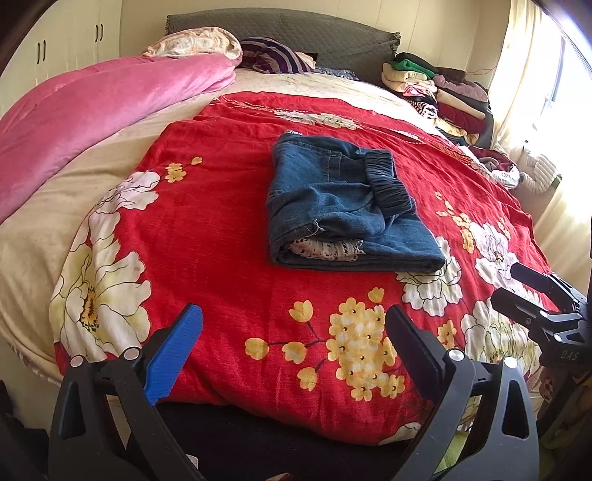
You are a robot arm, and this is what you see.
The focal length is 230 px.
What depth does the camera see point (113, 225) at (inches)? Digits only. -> 6.9
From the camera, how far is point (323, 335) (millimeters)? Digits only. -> 162
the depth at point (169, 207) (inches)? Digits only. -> 8.5
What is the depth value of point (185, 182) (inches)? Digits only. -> 9.9
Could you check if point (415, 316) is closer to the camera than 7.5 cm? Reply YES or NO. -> NO
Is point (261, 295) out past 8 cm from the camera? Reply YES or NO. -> YES
